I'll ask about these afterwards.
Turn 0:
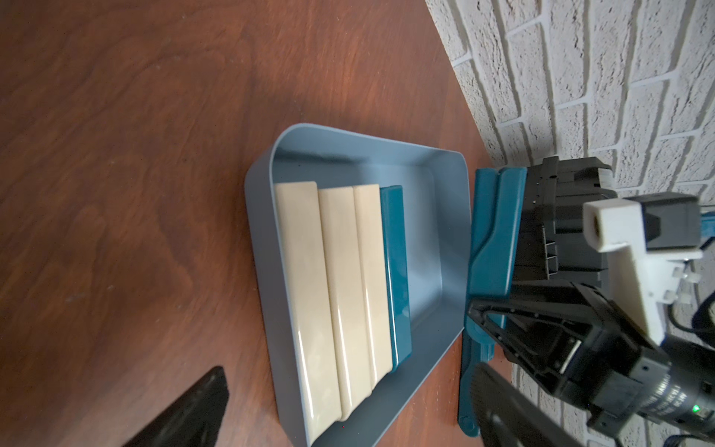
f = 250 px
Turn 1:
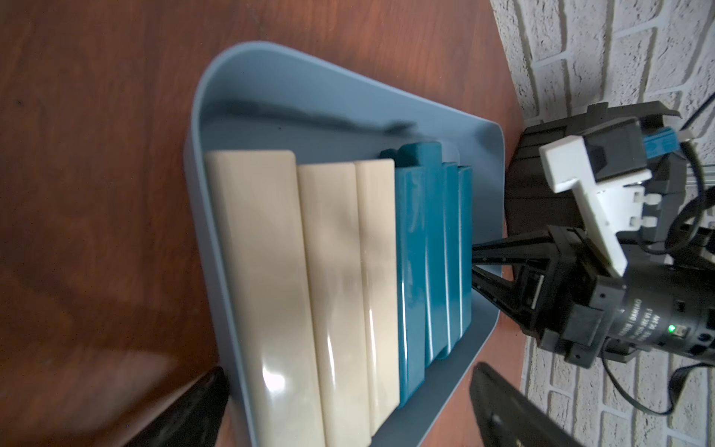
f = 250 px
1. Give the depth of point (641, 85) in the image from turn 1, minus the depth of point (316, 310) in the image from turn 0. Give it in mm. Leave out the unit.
279
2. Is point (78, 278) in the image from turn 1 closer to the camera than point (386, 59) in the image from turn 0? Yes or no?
yes
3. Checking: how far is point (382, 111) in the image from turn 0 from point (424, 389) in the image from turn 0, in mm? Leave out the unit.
299
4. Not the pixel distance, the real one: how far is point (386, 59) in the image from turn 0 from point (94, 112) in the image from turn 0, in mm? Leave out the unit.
237
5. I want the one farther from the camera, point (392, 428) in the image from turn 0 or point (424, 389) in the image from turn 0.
point (424, 389) in the image from turn 0
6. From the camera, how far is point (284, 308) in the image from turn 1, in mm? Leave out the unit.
86
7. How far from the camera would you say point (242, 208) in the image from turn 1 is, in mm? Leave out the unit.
73
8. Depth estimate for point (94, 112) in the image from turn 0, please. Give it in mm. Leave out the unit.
100
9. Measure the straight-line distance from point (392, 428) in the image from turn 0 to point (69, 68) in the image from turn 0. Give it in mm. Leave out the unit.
322
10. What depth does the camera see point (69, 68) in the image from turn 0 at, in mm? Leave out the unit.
95
